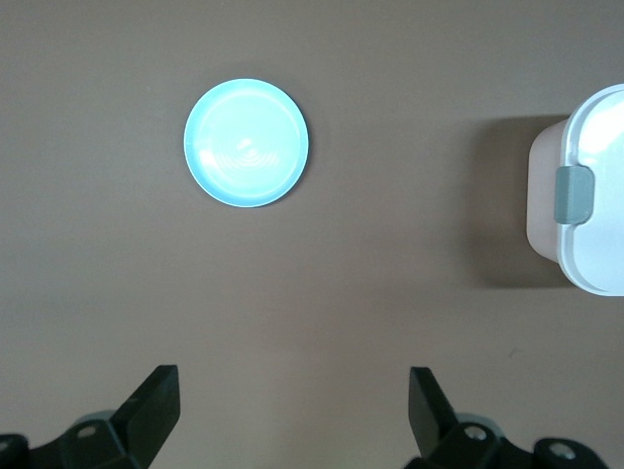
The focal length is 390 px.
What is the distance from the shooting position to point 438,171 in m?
0.587

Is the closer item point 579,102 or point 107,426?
point 107,426

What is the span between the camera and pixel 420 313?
615 millimetres

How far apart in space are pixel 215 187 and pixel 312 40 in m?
0.259

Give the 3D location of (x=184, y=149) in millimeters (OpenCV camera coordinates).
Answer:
(-190, -127, 586)

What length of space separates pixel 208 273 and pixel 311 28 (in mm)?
400

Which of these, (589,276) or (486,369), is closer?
(589,276)

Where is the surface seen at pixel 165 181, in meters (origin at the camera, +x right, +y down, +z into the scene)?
(-0.228, -0.082, 0.610)

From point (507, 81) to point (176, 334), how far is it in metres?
0.642

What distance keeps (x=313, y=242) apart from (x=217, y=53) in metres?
0.316

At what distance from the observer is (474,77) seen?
22.39 inches

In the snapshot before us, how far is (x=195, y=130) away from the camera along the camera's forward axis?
58.7cm

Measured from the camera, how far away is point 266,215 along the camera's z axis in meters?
0.608

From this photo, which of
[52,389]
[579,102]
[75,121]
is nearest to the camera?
[579,102]

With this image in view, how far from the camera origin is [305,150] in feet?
1.901

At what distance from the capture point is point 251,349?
25.03 inches

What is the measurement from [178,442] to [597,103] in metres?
0.773

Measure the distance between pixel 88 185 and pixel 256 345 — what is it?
1.204 feet

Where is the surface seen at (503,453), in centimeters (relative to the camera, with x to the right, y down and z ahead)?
(5.0, 5.7, 9.9)

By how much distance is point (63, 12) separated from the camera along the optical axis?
588 mm

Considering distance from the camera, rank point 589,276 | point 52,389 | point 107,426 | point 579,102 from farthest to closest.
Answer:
point 52,389
point 579,102
point 589,276
point 107,426

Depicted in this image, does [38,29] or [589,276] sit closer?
[589,276]

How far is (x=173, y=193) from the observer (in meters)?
0.612
